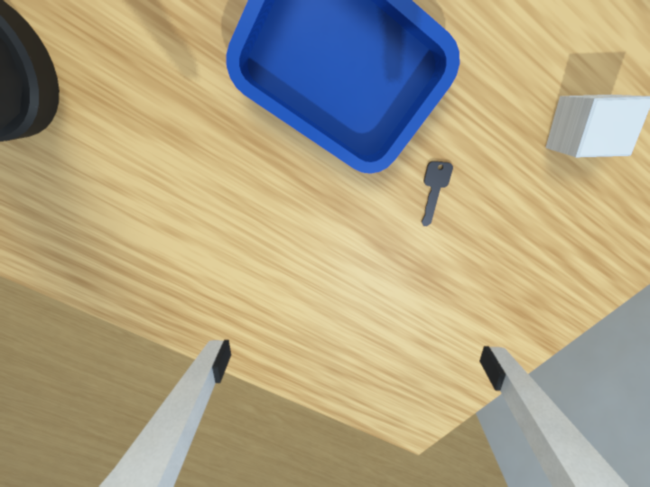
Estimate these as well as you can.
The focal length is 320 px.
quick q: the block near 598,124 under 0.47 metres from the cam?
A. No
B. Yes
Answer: B
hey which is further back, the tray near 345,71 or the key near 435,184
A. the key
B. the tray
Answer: A
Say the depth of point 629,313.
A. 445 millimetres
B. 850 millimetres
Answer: A
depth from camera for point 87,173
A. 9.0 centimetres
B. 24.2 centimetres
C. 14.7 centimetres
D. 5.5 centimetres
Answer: B
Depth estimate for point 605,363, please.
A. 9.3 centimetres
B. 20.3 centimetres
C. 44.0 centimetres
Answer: C
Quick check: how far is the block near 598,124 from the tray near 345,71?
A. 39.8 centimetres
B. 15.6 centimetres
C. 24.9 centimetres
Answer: B
